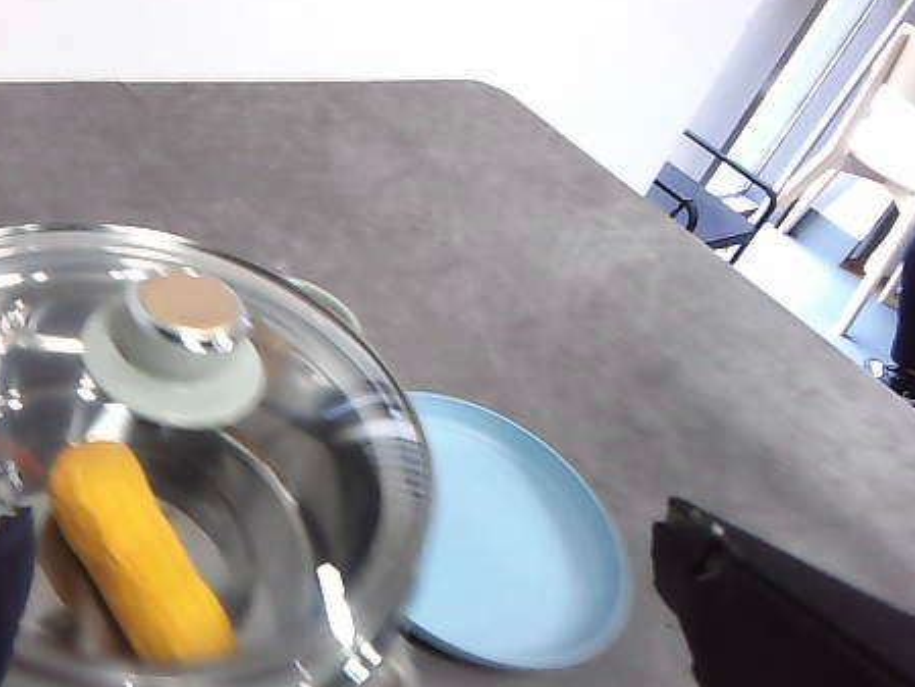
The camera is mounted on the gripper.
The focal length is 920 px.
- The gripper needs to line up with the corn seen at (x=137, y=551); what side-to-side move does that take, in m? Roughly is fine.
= left by 0.09
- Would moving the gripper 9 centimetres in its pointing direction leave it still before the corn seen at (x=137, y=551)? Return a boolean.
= true
